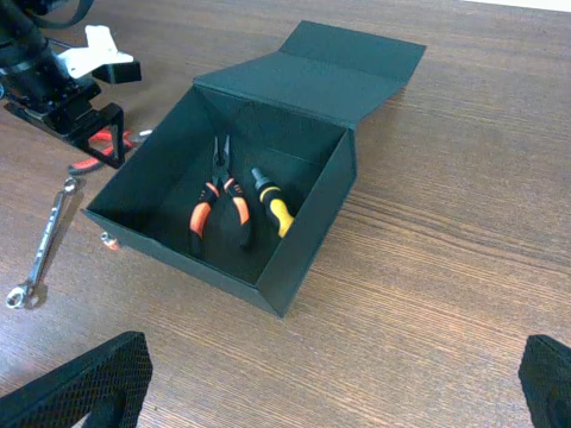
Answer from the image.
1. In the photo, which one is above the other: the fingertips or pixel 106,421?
The fingertips
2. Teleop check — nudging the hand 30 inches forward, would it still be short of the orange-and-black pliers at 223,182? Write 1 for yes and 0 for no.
0
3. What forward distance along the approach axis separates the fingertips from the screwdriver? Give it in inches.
12.2 inches
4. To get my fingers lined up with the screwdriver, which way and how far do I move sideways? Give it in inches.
Left by 2.8 inches
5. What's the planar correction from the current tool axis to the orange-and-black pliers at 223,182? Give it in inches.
Left by 5.2 inches, down by 3.2 inches
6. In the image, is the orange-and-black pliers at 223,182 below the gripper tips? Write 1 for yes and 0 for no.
0
